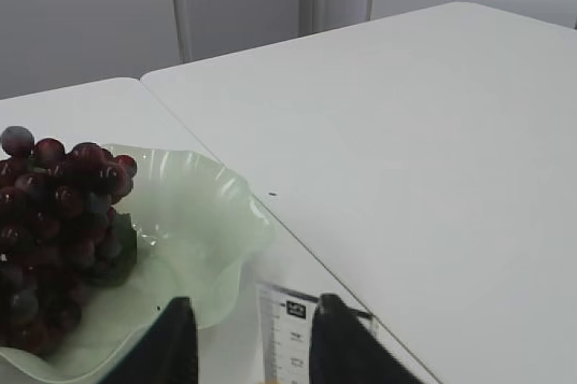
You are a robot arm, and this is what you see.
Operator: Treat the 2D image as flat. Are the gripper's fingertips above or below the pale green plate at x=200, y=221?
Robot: Below.
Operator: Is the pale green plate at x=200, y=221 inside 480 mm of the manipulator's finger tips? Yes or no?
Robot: Yes.
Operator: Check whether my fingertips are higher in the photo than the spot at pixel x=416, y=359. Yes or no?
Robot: Yes.
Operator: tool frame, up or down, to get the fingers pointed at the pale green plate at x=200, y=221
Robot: Down.
